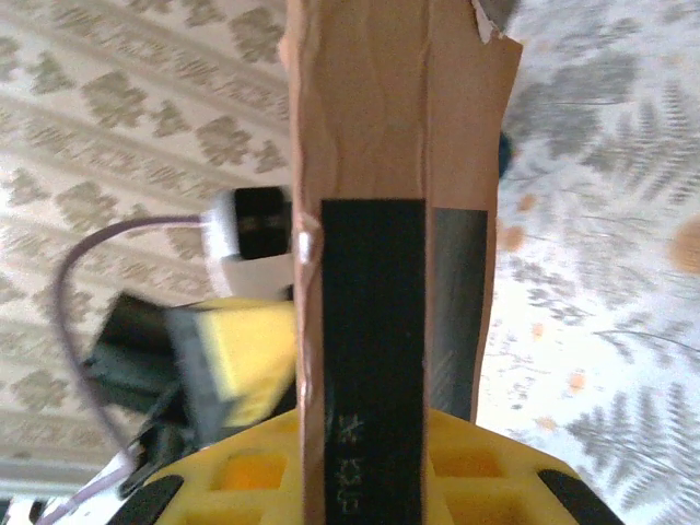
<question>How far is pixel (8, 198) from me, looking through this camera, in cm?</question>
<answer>51.7</answer>
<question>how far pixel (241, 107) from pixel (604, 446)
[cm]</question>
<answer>53.6</answer>
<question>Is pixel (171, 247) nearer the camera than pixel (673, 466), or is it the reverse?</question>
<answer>pixel (673, 466)</answer>
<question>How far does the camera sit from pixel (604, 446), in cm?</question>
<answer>30.0</answer>
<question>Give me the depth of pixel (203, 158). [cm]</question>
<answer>56.8</answer>
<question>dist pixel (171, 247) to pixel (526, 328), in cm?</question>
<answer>46.1</answer>
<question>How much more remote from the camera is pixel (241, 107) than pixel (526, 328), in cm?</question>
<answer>16.8</answer>
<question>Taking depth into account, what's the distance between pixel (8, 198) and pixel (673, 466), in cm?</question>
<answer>70.1</answer>
